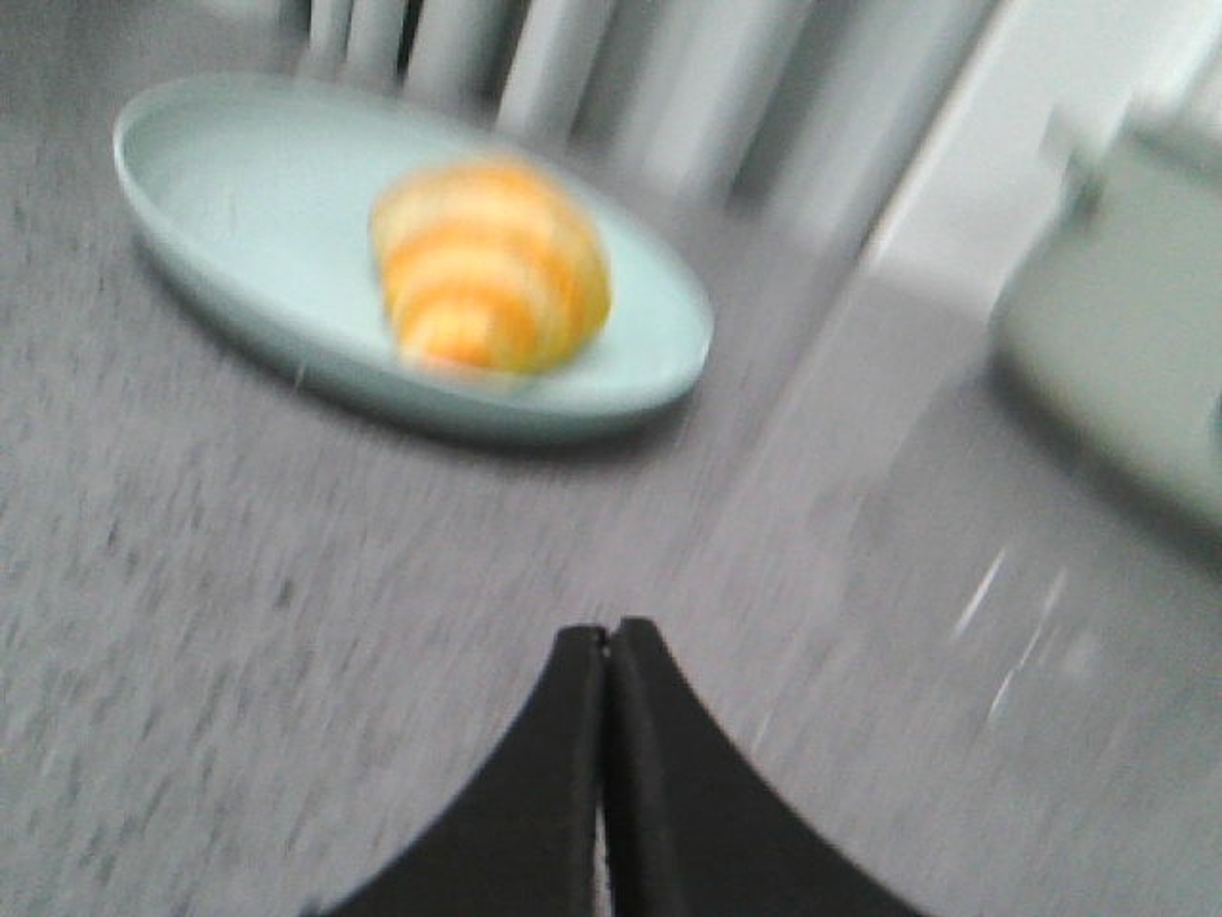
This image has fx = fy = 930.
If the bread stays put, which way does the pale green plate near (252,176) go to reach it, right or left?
right

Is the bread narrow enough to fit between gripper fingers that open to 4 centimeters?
no

